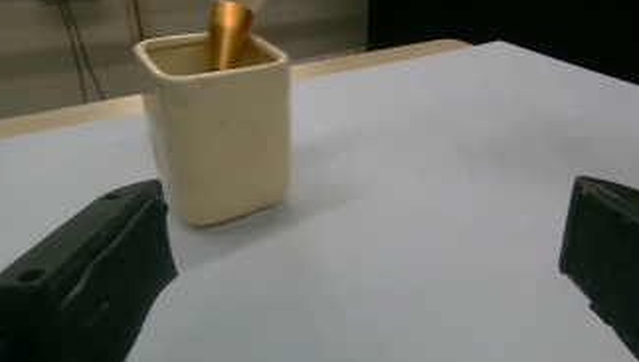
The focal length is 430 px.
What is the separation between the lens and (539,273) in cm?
27.0

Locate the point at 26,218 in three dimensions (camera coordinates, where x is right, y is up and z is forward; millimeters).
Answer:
(-202, -26, 297)

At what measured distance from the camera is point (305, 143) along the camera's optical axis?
0.395m

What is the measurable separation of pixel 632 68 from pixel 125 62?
1456 millimetres

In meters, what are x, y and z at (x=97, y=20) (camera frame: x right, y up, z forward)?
(-0.686, 0.497, 1.314)

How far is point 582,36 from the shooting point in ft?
3.500

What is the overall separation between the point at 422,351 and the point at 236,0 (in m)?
0.241

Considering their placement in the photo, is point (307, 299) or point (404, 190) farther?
point (404, 190)

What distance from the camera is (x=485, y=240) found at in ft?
0.967

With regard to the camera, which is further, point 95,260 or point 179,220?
point 179,220

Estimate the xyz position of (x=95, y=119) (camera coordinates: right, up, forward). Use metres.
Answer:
(-0.241, 0.066, 0.461)

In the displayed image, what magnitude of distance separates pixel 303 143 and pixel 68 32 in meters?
1.220

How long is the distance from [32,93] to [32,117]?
1.014m

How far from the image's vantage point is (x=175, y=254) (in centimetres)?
27.3

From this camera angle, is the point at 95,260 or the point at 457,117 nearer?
the point at 95,260

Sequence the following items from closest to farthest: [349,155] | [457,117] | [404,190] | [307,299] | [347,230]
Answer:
1. [307,299]
2. [347,230]
3. [404,190]
4. [349,155]
5. [457,117]

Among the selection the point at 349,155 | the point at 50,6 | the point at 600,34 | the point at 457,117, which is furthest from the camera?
the point at 50,6

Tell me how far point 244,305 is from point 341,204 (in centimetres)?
11.2

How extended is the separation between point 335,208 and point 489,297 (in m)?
0.120

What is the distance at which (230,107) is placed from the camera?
9.79 inches

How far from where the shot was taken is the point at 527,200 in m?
0.334

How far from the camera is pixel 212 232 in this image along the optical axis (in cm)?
29.2

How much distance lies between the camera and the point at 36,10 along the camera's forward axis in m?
1.204
